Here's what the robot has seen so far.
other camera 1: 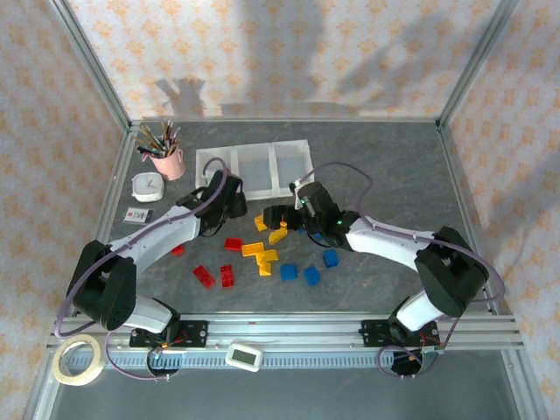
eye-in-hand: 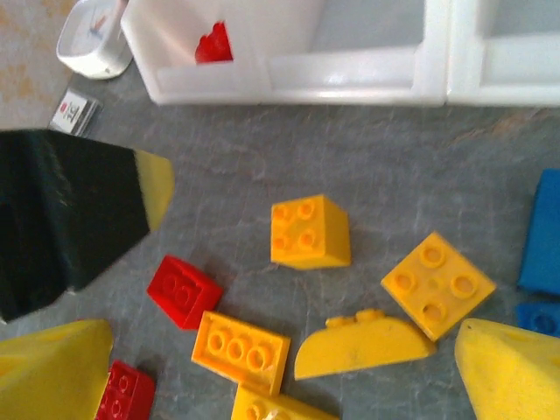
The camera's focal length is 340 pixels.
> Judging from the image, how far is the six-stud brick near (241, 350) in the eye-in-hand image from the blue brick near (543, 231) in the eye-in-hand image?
The Euclidean distance from the six-stud brick near (241, 350) in the eye-in-hand image to the blue brick near (543, 231) in the eye-in-hand image measures 17.1 centimeters.
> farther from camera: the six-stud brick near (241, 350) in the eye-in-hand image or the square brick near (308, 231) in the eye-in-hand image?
Of the two, the six-stud brick near (241, 350) in the eye-in-hand image and the square brick near (308, 231) in the eye-in-hand image, the farther is the six-stud brick.
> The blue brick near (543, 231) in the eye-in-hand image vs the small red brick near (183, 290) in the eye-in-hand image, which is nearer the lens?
Of the blue brick near (543, 231) in the eye-in-hand image and the small red brick near (183, 290) in the eye-in-hand image, the one in front from the camera's view is the blue brick.
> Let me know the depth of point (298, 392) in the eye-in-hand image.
The distance between the camera and point (298, 392) in the eye-in-hand image comes out to 19.4 centimeters.
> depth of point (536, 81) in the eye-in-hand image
In camera coordinates, point (536, 81) in the eye-in-hand image has a depth of 14.5 centimeters.
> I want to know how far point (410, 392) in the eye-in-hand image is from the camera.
Relative to the camera, point (410, 392) in the eye-in-hand image sits at a depth of 16.7 centimeters.
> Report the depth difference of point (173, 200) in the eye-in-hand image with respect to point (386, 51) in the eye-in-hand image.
The additional distance from the camera to point (173, 200) in the eye-in-hand image, beyond point (386, 51) in the eye-in-hand image, is 12.1 centimeters.
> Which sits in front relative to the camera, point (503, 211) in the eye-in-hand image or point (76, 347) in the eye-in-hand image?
Between point (76, 347) in the eye-in-hand image and point (503, 211) in the eye-in-hand image, the nearer to the camera turns out to be point (76, 347) in the eye-in-hand image.
